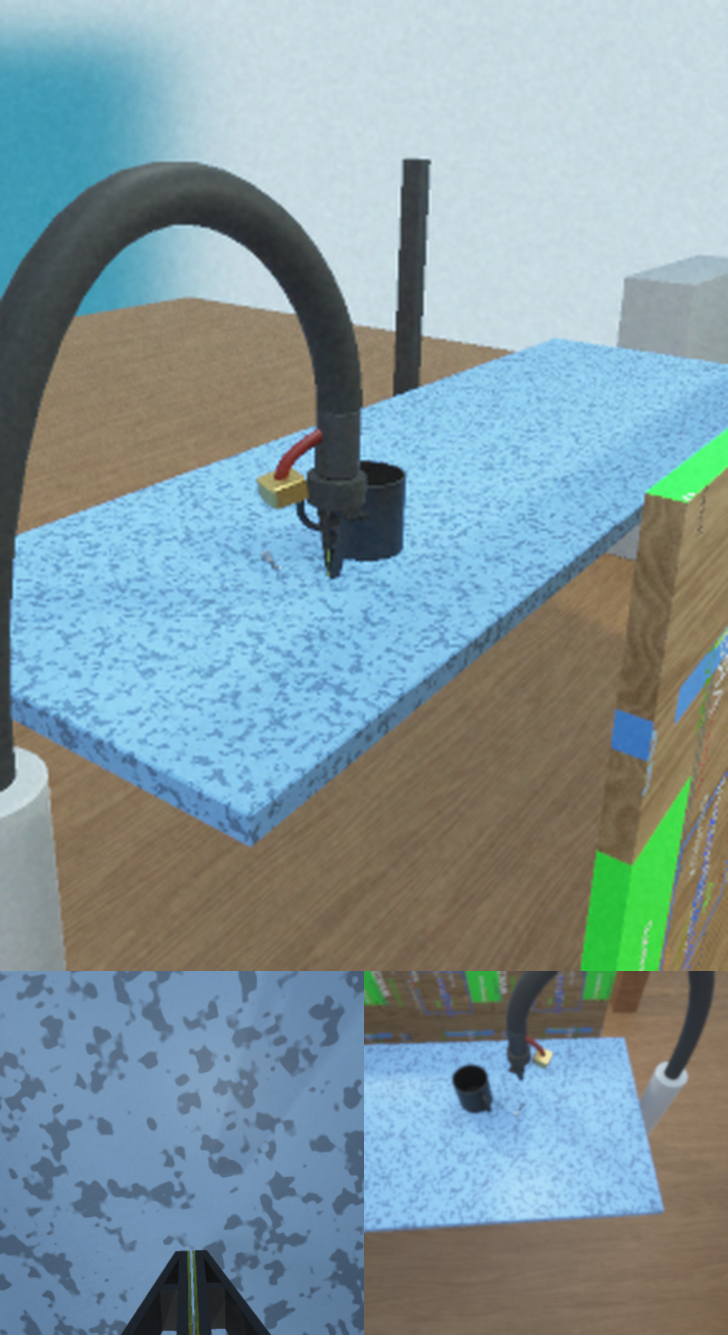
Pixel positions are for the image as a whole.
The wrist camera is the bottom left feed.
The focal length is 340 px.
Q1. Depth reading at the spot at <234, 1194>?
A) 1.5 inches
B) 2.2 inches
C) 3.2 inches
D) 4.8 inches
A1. D)

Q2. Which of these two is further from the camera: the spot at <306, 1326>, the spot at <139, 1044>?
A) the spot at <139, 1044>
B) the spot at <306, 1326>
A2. B)

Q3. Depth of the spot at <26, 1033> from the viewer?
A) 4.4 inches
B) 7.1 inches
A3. A)

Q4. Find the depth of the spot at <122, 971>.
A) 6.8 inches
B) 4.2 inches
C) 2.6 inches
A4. B)

